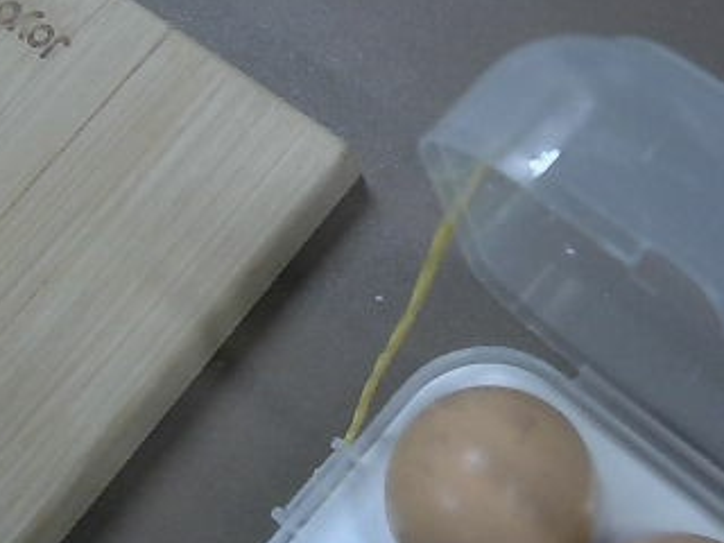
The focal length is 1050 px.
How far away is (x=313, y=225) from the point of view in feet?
0.899

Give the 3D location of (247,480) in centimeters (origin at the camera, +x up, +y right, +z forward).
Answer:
(-5.1, -2.8, 26.1)

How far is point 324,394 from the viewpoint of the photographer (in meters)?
0.265

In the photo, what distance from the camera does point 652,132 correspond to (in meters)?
0.125

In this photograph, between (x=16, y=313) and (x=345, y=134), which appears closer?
(x=16, y=313)

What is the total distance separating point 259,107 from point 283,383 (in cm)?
7.2

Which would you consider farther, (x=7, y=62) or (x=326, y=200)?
(x=7, y=62)

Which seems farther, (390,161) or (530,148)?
(390,161)

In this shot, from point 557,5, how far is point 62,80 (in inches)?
5.45

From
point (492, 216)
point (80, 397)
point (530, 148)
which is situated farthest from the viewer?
point (80, 397)

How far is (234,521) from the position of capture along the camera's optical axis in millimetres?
258

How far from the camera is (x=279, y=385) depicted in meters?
0.267

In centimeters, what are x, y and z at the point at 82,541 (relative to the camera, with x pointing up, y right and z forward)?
(-6.6, -6.8, 26.2)

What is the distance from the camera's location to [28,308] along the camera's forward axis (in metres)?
0.267

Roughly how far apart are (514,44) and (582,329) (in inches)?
4.12

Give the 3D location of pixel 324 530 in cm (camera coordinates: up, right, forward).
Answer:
(-5.4, -0.8, 22.2)

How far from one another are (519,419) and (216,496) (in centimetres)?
9.3

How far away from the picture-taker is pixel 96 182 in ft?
0.906

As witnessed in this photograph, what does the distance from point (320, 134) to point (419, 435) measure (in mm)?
95

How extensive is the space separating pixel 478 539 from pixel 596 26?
6.11 inches

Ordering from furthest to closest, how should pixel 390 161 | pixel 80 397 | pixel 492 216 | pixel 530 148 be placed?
1. pixel 390 161
2. pixel 80 397
3. pixel 492 216
4. pixel 530 148

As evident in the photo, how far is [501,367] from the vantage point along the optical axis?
0.227 meters

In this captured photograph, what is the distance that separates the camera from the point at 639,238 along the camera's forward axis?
120 mm
